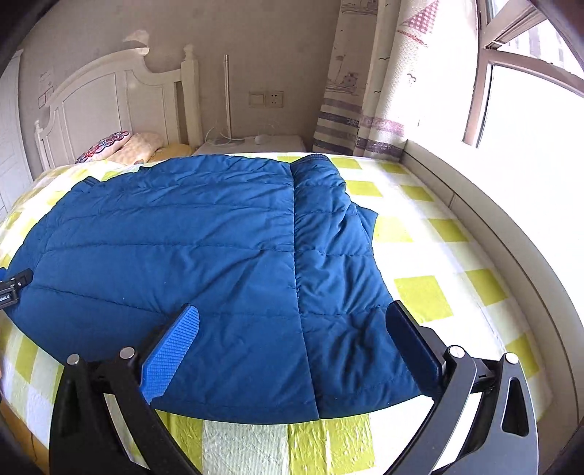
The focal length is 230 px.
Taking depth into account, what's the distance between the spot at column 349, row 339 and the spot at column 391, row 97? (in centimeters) 49.3
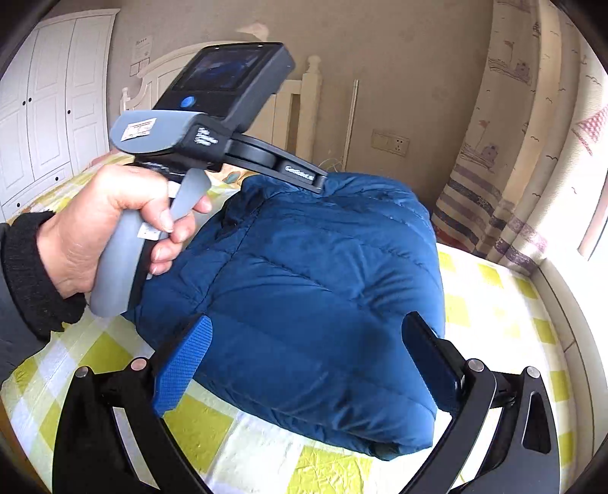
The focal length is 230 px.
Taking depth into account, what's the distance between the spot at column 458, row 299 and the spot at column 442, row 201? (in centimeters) 58.9
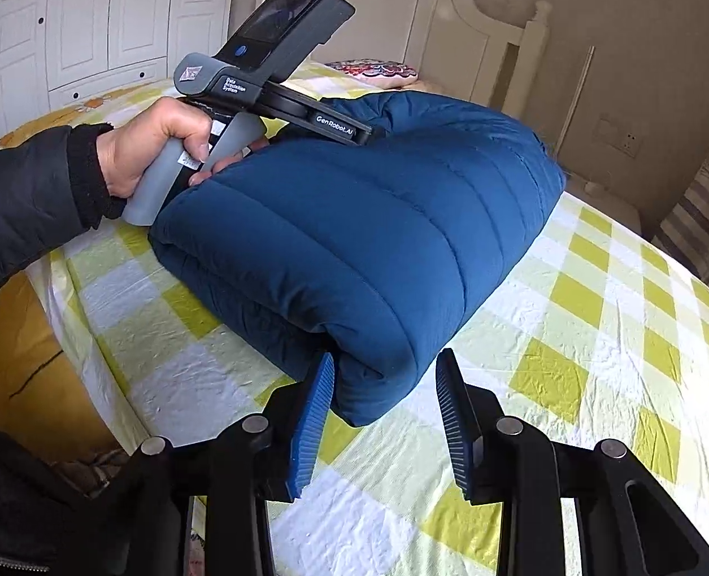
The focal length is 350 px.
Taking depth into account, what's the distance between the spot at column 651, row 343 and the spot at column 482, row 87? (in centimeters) 112.1
